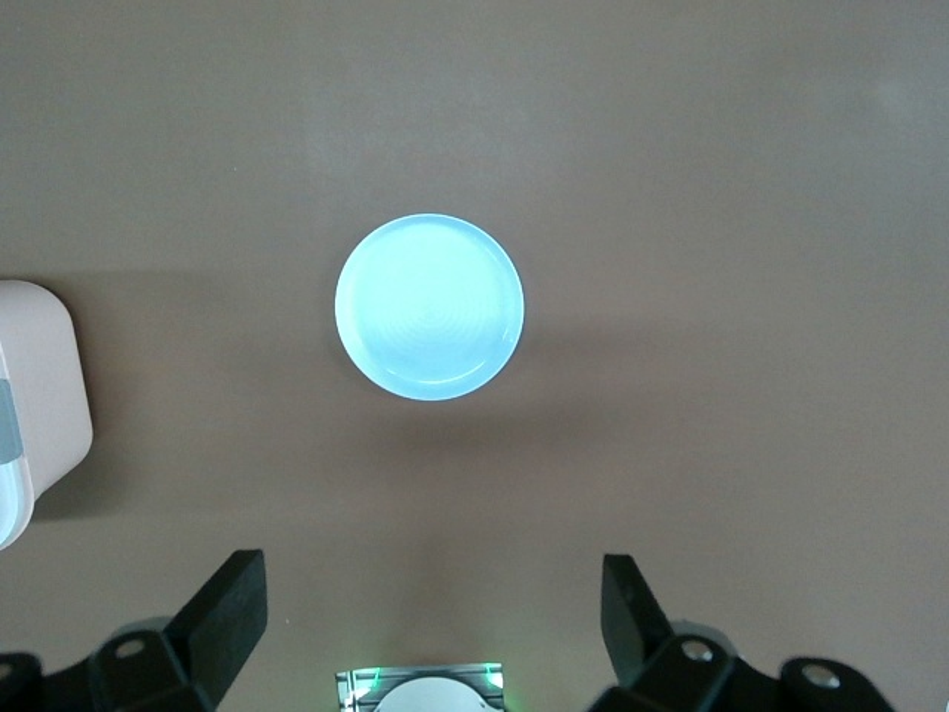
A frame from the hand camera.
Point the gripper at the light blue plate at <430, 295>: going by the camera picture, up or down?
Up
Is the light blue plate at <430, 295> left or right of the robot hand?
Left
